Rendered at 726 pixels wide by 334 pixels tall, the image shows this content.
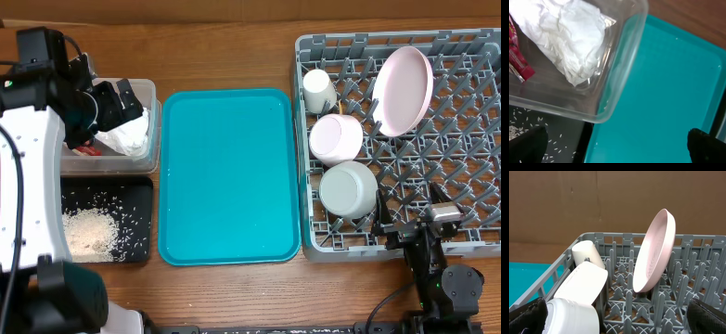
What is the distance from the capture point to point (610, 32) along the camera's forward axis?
11.19 inches

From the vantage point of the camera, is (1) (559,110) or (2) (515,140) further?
(1) (559,110)

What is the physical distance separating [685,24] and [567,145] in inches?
14.55

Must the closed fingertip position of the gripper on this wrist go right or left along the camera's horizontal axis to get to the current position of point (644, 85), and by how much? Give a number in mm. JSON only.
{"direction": "right", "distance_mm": 61}

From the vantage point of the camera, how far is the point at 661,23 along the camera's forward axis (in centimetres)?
30.5

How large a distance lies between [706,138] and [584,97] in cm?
24.1

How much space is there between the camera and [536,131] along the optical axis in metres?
0.083

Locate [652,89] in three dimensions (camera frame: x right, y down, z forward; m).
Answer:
(0.081, 0.018, 0.333)

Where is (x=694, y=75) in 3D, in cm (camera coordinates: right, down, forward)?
(19.2, -1.5, 36.0)

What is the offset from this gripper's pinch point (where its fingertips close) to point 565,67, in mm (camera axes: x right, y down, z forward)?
(-84, -57, 144)

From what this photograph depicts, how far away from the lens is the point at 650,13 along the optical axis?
31.1 centimetres

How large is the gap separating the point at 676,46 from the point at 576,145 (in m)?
0.306

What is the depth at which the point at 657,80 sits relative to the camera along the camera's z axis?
333 millimetres

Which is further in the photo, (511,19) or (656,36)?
(656,36)

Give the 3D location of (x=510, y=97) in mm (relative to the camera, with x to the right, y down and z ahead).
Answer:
(-127, 19, 172)

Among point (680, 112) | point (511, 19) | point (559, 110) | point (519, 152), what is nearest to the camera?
point (519, 152)

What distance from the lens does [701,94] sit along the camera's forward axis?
0.374 meters

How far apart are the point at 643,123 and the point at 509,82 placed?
276 millimetres

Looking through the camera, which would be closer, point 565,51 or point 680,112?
point 565,51

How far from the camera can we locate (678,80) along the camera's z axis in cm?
34.9

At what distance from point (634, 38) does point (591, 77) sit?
12.5 cm

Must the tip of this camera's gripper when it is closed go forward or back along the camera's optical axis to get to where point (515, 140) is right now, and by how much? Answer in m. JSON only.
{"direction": "back", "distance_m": 0.025}

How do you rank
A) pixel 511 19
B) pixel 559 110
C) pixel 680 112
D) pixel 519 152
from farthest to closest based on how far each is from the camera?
pixel 680 112 → pixel 511 19 → pixel 559 110 → pixel 519 152

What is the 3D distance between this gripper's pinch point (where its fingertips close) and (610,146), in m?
0.253

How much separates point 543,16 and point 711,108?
0.429 meters

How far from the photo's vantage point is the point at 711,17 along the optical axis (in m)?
0.355

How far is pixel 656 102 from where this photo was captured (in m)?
0.340
